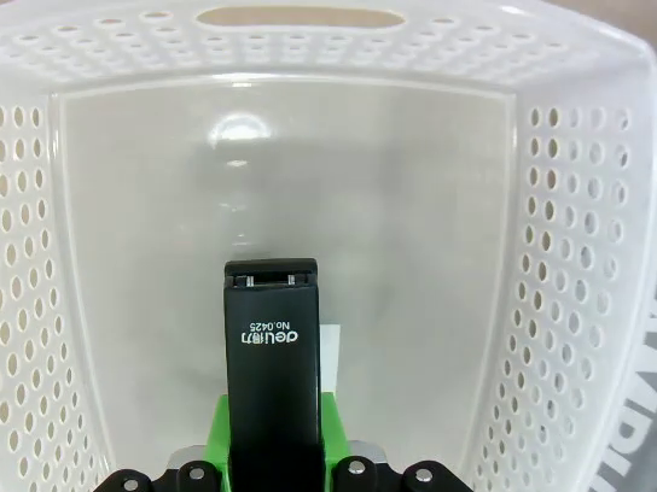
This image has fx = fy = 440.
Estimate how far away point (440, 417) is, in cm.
19.7
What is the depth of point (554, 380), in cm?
14.4
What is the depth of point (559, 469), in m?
0.136
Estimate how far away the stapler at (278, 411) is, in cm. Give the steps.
Physical size ≈ 2.6 cm
Edges: (228, 413), (321, 410)
Size in the image = sqrt((321 - 228)^2 + (413 - 410)^2) = 93 px
Distance from the camera = focal length * physical size / size in the image = 440 * 2.6 / 93 = 12.3 cm
